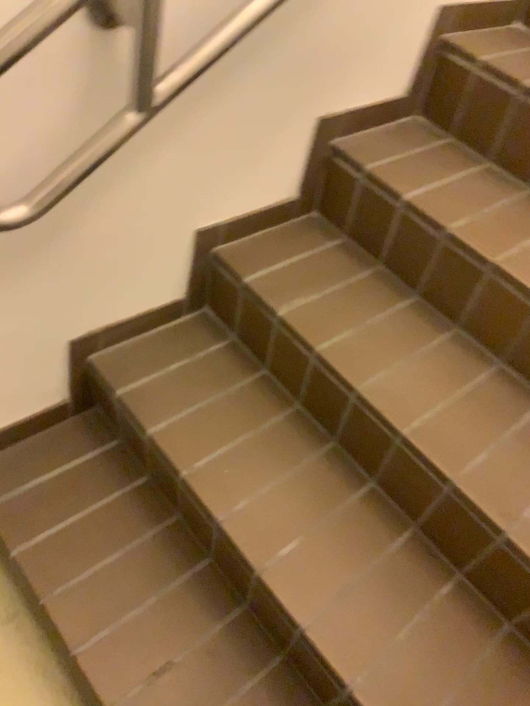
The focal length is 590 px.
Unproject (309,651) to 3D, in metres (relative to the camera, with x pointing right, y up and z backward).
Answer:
(0.07, -0.47, -0.92)

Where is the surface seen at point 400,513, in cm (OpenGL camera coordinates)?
(25, -30, -107)

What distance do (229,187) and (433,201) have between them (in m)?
0.40

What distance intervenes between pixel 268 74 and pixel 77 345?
60 cm

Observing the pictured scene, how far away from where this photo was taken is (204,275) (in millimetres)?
1234

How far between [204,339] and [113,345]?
7.8 inches

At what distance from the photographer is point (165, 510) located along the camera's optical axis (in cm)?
119

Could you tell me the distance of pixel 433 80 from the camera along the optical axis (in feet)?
4.27

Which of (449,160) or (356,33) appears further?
(449,160)

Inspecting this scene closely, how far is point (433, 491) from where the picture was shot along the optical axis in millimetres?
985

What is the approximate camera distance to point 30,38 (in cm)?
65

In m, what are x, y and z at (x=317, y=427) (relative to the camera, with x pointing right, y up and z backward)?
(0.11, -0.16, -1.18)

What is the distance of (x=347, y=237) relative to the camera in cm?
130

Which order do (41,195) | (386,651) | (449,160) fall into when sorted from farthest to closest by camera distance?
(449,160) > (386,651) > (41,195)

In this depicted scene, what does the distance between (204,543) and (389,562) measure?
1.14 ft

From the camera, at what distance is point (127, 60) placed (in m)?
0.80

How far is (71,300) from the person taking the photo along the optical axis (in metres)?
1.05

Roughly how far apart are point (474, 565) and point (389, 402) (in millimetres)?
299

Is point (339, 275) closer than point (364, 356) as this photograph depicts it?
No

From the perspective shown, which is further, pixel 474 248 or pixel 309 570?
pixel 474 248

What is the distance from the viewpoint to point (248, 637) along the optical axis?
3.45 ft

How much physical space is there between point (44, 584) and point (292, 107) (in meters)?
0.98

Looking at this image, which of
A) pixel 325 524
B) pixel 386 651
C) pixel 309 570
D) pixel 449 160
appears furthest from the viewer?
pixel 449 160
